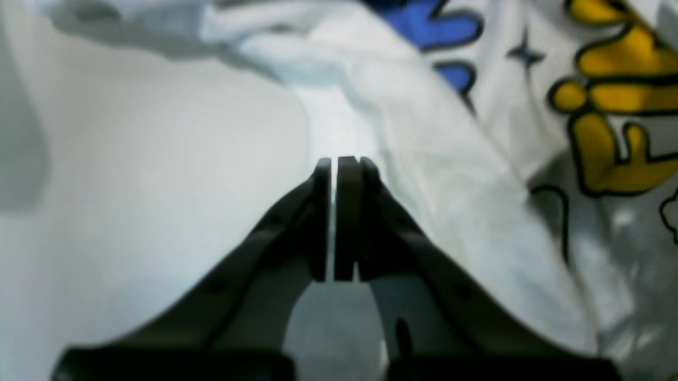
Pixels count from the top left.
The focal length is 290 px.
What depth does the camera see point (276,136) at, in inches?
7.0 inches, roughly.
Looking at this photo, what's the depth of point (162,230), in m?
Approximately 0.186 meters.
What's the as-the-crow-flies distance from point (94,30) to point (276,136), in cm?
My estimate is 13.9 centimeters.
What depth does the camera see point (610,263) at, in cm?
Somewhere near 15.7 centimeters.
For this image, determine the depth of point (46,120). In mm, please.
Its depth is about 187 millimeters.
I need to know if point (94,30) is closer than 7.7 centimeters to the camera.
no
